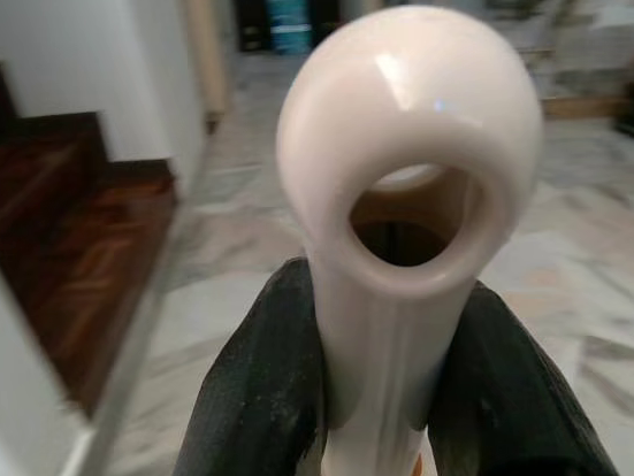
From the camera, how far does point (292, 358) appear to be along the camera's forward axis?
0.06 m

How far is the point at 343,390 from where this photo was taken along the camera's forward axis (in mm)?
72

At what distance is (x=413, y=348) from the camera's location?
0.06 meters

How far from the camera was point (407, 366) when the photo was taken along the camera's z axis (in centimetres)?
6.5

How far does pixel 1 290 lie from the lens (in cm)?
79.1

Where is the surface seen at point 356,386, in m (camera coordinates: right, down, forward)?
(0.006, 0.022, 0.070)

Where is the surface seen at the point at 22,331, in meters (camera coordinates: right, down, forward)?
(-0.494, 0.158, 0.805)

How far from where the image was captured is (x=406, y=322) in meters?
0.06

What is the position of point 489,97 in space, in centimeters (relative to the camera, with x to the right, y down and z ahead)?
(2.4, -1.9, 6.3)

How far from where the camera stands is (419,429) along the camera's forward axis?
82mm

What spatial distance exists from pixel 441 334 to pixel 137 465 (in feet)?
3.31

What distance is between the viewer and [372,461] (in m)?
0.09

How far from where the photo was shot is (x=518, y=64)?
7.1 cm

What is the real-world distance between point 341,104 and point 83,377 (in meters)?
0.98

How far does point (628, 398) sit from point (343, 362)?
1091 millimetres
